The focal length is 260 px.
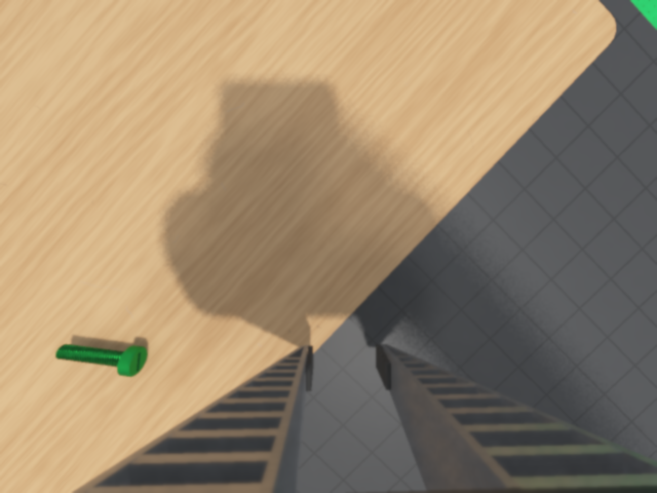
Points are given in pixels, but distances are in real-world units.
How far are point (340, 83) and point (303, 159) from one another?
4.5 centimetres

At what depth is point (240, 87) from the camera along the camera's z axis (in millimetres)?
138

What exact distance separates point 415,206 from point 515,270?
6.7cm

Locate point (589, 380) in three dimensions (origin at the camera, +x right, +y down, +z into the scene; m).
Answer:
(0.150, 0.077, 0.149)

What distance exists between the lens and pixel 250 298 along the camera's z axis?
145 millimetres

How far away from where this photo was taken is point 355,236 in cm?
14.3

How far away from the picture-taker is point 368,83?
13.9 centimetres

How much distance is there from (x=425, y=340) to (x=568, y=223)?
0.102m

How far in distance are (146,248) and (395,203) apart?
0.458 ft

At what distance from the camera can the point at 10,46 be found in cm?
13.7

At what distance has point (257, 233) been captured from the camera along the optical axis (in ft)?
0.469

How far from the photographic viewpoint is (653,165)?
0.142 meters

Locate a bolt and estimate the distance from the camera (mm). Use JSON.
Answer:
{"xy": [121, 359], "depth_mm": 132}

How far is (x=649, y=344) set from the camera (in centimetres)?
14.8

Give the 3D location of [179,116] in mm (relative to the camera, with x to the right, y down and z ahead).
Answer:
(-80, -70, 139)
